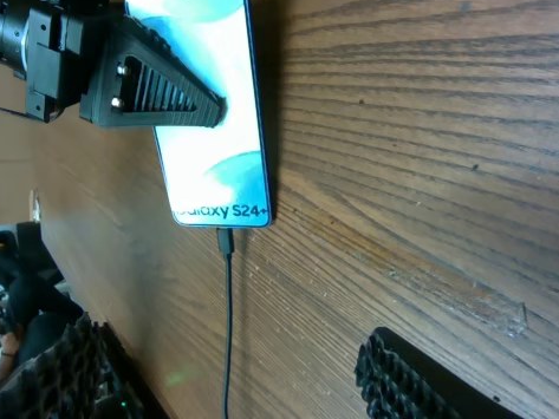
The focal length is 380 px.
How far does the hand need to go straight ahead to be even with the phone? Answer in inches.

About 6.9 inches.

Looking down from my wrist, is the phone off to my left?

Yes.

